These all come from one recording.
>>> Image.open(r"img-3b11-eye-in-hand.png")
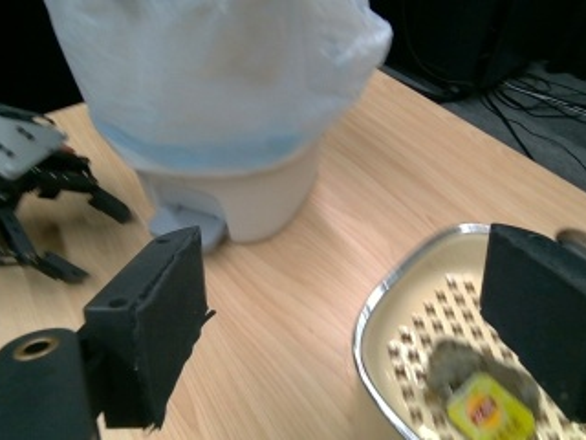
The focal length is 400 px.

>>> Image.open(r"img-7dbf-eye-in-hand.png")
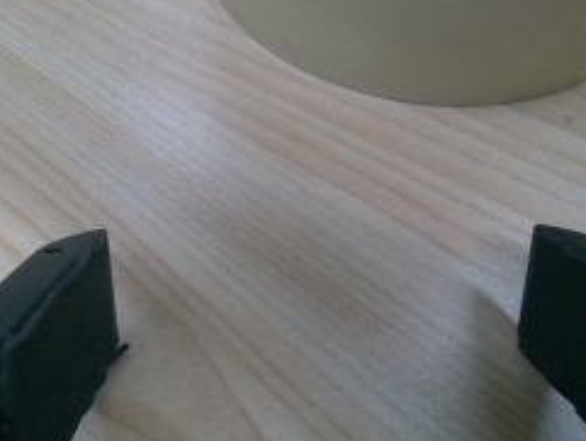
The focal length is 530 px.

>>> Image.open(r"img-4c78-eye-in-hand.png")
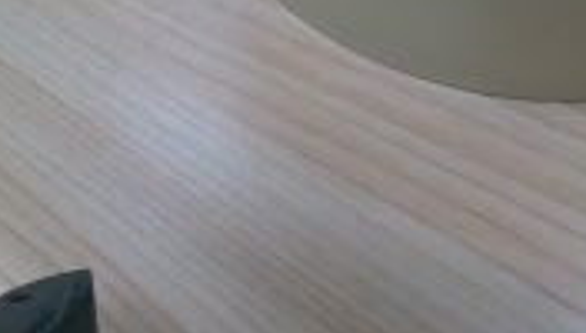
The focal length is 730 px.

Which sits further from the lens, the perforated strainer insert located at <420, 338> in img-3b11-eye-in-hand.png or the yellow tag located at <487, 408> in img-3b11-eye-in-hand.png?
the perforated strainer insert
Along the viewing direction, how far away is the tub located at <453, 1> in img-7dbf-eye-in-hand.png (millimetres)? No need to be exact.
about 107 mm
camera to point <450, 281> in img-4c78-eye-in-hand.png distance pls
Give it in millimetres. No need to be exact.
about 111 mm
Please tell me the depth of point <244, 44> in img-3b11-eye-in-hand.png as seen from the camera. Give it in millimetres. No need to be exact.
about 238 mm
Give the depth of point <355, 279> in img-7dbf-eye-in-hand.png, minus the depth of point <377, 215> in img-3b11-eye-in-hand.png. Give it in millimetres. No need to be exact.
-312 mm
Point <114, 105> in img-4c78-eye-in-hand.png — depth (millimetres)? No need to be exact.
about 134 mm
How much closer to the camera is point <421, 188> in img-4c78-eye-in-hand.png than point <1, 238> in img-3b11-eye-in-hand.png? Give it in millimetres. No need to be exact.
206 mm
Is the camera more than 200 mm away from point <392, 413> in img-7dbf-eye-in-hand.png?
no
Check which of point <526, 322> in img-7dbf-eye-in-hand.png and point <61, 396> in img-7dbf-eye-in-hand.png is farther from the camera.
point <526, 322> in img-7dbf-eye-in-hand.png
